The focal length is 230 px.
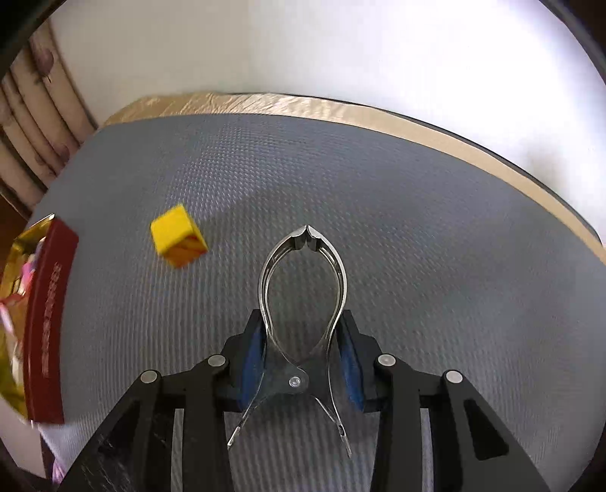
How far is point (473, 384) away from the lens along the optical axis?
0.128 meters

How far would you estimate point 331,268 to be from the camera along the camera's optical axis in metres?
0.159

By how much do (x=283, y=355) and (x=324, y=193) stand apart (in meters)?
0.142

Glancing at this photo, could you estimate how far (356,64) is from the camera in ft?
0.701

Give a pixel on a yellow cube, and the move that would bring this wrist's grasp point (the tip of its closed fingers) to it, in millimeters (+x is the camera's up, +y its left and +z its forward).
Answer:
(177,240), offset (50, 90, 20)

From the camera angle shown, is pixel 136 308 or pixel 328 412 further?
pixel 136 308

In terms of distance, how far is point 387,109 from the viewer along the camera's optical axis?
0.852 ft

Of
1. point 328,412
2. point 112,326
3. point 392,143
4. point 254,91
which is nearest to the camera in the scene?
point 328,412

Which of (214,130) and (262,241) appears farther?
(214,130)

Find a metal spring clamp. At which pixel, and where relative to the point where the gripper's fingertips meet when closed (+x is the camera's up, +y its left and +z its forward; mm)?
[303, 303], offset (8, 0, 21)

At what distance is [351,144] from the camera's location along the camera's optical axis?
0.778 feet

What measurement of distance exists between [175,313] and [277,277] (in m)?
0.089

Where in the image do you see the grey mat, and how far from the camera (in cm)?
(417, 227), 18.8 cm

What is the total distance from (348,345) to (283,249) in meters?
0.079

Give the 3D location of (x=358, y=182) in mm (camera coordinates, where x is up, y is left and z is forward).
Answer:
(74, -55, 211)

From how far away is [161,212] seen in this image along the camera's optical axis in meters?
0.205

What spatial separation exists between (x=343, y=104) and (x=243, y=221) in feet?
0.766

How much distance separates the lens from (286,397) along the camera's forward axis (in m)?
0.127

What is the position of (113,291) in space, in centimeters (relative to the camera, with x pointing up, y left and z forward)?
(-3.1, 18.3, 17.0)

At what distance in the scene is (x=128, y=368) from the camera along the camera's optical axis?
141mm
